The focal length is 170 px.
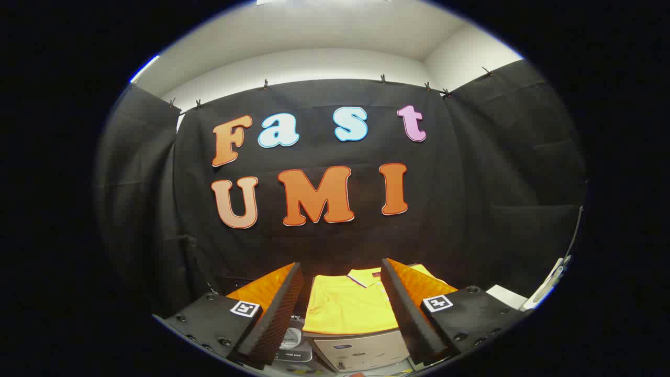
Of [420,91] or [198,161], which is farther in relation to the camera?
[420,91]

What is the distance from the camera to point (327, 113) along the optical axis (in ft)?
3.02

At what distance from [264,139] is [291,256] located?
0.78 metres

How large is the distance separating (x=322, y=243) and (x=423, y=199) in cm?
66.1

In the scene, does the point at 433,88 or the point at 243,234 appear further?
the point at 433,88

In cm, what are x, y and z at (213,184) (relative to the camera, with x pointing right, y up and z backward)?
(-75.5, 7.4, -82.7)

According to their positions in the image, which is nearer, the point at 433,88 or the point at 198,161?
the point at 198,161

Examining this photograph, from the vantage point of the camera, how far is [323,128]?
91.2 cm

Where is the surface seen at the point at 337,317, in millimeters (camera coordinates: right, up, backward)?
(-5, -348, -323)

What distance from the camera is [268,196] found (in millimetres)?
861

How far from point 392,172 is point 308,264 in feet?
2.52

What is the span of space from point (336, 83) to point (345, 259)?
1304 mm

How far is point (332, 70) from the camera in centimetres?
99.2

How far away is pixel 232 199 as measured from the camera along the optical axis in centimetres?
84.2

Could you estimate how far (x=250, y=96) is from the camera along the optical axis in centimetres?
87.5

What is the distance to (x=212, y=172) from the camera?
833 millimetres

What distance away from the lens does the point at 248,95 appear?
0.87 metres
